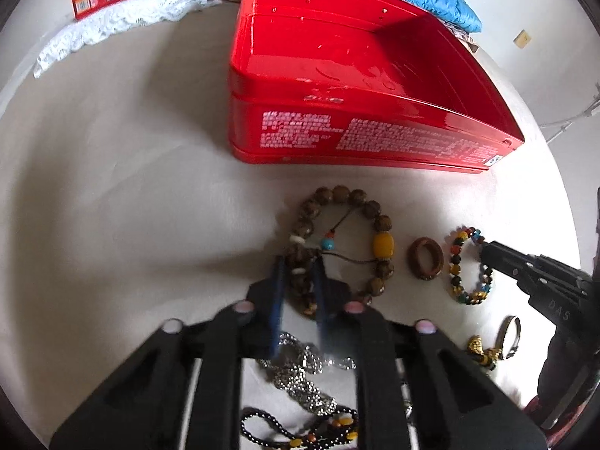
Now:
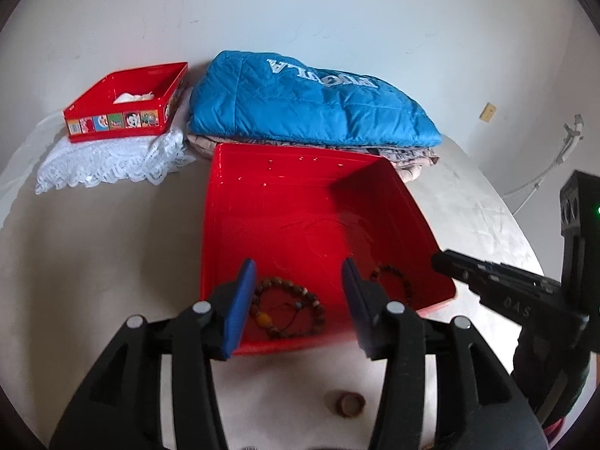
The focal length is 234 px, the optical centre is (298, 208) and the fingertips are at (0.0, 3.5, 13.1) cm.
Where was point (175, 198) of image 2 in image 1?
[198, 26]
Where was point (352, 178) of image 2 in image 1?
[398, 28]
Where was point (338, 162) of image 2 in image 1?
[383, 7]
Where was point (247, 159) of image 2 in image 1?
out of view
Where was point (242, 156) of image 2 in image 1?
out of view
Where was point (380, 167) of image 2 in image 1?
[428, 22]
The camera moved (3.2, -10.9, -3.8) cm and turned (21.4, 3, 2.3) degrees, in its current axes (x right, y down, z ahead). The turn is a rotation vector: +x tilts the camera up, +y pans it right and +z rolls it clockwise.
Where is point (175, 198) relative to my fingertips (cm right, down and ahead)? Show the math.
Same point in image 1: (198, 26)
Lens distortion: too large to triangulate
Depth by eye ≈ 28.5 cm
Right of the camera ≈ -16.7 cm
Down from the camera ≈ -1.4 cm
Offset = (right, down, depth) - fingertips = (-16.7, -1.4, 28.5) - (0.0, 3.5, 13.1) = (-16.7, -4.9, 15.4) cm
Between the fingers? no
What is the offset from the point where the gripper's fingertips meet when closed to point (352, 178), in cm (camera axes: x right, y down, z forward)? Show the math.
Same point in image 1: (398, 28)
Lens distortion: too large to triangulate
Depth by eye ≈ 36.0 cm
Right of the camera = (x - centre x) * depth / focal length = (352 - 298) * 36.0 / 234 = 8.3 cm
Down from the camera = (y - centre y) * depth / focal length = (178 - 208) * 36.0 / 234 = -4.6 cm
Offset = (right, down, depth) - fingertips = (8.3, -4.6, 36.0) - (0.0, 3.5, 13.1) = (8.3, -8.1, 22.9) cm
Between the fingers? no
